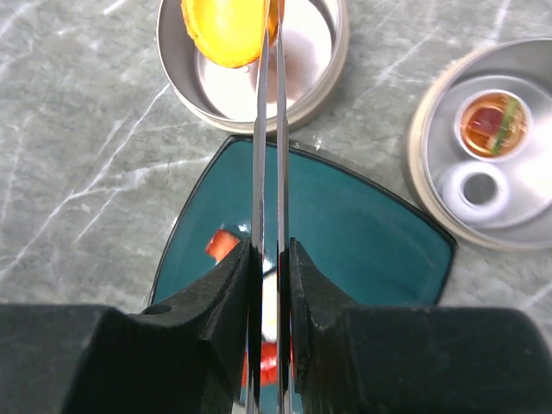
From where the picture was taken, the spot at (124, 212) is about 273 mm away.
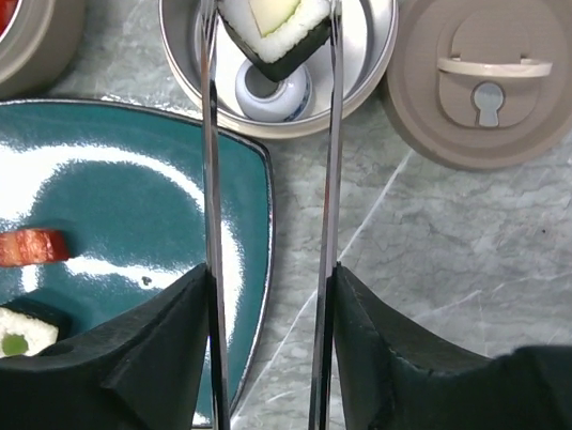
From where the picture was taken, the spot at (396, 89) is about 232 mm away.
